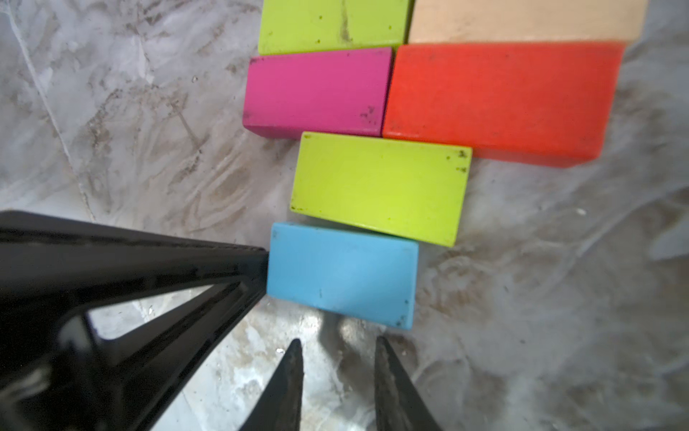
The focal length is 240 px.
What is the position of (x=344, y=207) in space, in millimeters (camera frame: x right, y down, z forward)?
(2, -2, 87)

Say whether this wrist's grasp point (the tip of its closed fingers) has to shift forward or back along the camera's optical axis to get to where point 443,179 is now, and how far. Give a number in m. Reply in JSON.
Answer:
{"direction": "back", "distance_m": 0.019}

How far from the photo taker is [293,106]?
0.094m

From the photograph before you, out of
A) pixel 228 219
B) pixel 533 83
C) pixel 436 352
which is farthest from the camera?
pixel 228 219

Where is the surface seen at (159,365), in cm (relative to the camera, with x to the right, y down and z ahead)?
(-6.2, 4.9, 8.3)

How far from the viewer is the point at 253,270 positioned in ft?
0.315

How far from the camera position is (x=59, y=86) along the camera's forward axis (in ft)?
0.576

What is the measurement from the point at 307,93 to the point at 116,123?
0.144 metres

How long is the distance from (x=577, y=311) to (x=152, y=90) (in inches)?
8.65

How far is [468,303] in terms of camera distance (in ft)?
0.284

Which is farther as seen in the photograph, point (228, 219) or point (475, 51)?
point (228, 219)

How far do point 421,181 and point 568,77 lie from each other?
0.151 feet

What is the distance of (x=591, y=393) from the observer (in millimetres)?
75

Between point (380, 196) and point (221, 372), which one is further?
point (221, 372)

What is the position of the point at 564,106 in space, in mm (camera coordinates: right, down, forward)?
(62, -28, 66)

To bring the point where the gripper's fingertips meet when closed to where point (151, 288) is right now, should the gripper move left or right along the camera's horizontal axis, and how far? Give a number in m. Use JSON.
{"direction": "left", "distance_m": 0.053}

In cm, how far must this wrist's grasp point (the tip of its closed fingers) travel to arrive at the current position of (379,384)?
1.7

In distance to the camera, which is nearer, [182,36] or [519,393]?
[519,393]

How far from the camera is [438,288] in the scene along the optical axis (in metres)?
0.090

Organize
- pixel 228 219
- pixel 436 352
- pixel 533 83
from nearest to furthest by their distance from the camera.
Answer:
pixel 533 83 → pixel 436 352 → pixel 228 219

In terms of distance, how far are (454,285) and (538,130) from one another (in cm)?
5.2

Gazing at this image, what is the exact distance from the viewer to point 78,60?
6.61 inches

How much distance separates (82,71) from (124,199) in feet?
0.312

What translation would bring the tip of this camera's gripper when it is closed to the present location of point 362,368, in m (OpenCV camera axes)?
(0.009, 0.009, 0.004)

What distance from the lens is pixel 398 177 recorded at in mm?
81

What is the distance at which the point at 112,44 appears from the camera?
156 mm

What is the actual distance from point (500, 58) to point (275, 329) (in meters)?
0.128
